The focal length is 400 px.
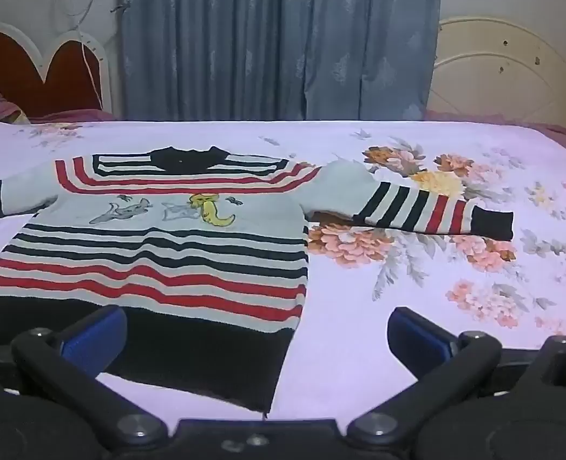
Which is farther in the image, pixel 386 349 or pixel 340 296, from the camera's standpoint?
pixel 340 296

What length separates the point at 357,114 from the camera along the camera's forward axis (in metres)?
1.86

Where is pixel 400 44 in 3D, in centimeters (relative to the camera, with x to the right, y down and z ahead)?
(56.7, -87.4, 169.7)

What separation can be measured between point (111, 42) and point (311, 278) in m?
1.83

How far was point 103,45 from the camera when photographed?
1.73 meters

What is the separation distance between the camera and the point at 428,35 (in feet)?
5.52

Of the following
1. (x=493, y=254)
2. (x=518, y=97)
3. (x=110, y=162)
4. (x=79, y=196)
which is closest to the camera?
(x=493, y=254)

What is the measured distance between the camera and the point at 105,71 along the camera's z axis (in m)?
1.79

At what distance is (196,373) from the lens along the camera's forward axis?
352 millimetres

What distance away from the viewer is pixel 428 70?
1.75 m

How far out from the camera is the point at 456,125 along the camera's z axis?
101.5 cm

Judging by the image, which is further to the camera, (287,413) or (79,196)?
(79,196)

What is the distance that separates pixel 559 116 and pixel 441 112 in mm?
939

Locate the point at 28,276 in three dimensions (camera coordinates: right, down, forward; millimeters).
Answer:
(-323, 62, 435)

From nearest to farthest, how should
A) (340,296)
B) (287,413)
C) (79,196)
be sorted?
(287,413)
(340,296)
(79,196)

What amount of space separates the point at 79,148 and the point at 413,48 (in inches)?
61.89

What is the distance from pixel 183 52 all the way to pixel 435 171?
4.826ft

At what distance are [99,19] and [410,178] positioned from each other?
5.780 ft

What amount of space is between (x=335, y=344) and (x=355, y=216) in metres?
0.25

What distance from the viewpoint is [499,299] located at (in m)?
0.46

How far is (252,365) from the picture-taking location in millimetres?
364

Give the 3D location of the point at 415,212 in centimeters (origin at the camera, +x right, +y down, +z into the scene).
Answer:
(21.6, -2.7, 62.9)
